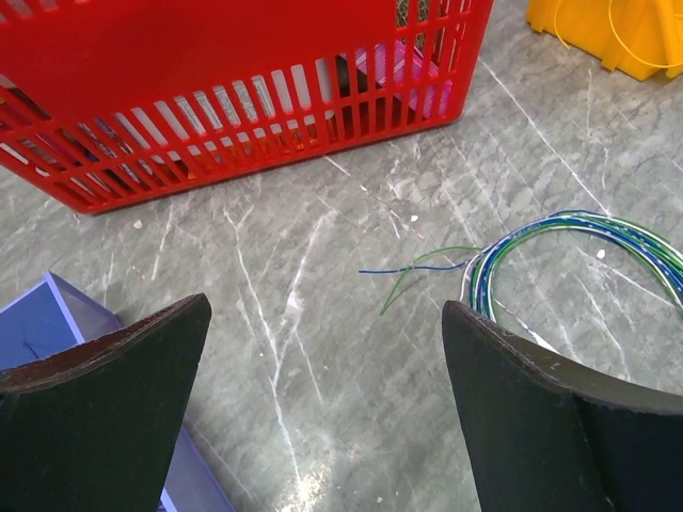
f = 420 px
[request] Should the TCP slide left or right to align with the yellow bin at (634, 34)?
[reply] Right, judging by the image.
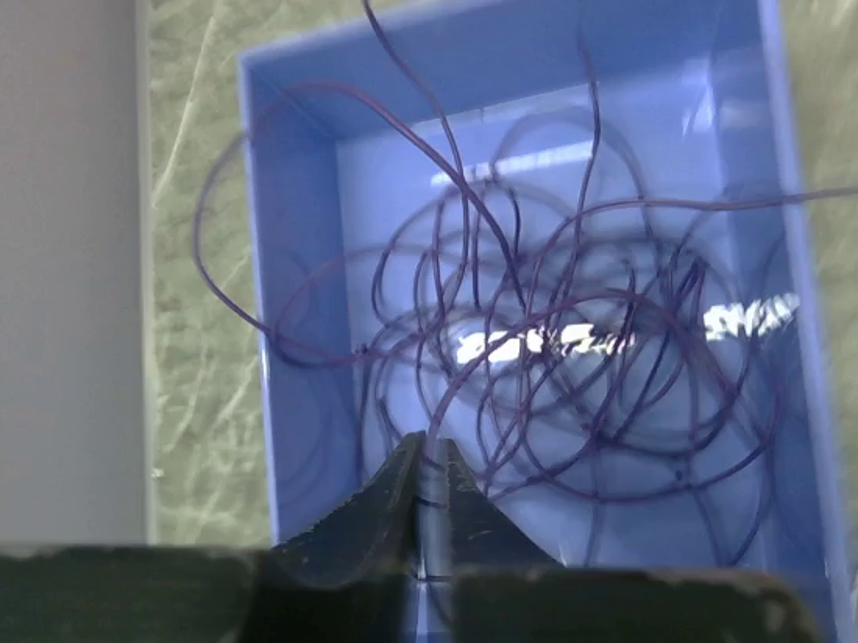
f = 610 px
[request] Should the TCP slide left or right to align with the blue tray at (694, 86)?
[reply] Right, judging by the image.
